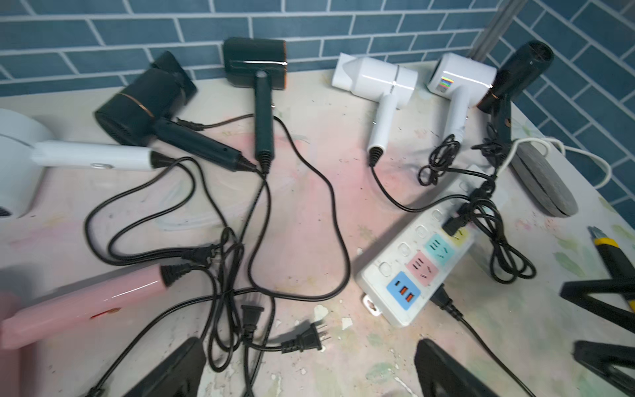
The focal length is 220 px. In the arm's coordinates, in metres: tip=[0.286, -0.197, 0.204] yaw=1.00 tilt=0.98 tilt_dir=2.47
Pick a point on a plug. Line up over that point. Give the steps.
Plug: at (309, 339)
Going straight down, the gripper lands at: (285, 341)
Offset right in the image ≈ 0.027 m
Offset up in the image ≈ 0.001 m
Image right, in the arm's axes = (cos(yaw), sin(yaw)) = (cos(1.00), sin(1.00)) = (0.540, 0.841)
Image up, in the arm's axes = (-sin(yaw), cos(yaw)) = (-0.841, 0.540)
Move = offset right × image right + offset up × image up = 0.027 × (0.540, 0.841) + 0.001 × (-0.841, 0.540) = (0.014, 0.023) m
New position = tip + move = (0.286, -0.197) + (0.014, 0.023) = (0.300, -0.174) m
Length of the move = √(0.014² + 0.023²) = 0.027 m
Lined up before the move (within 0.02 m)? 0.027 ≥ 0.02, so no
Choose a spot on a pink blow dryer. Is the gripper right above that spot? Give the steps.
Pink blow dryer: at (113, 294)
Going straight down, the gripper lands at: (285, 341)
Offset right in the image ≈ -0.182 m
Offset up in the image ≈ 0.040 m
Image right, in the arm's axes = (cos(yaw), sin(yaw)) = (cos(1.00), sin(1.00)) = (0.540, 0.841)
Image up, in the arm's axes = (-sin(yaw), cos(yaw)) = (-0.841, 0.540)
Move = offset right × image right + offset up × image up = -0.182 × (0.540, 0.841) + 0.040 × (-0.841, 0.540) = (-0.132, -0.131) m
New position = tip + move = (0.286, -0.197) + (-0.132, -0.131) = (0.154, -0.328) m
Length of the move = √((-0.132)² + (-0.131)²) = 0.186 m
Lined up (within 0.02 m)? 0.186 ≥ 0.02, so no
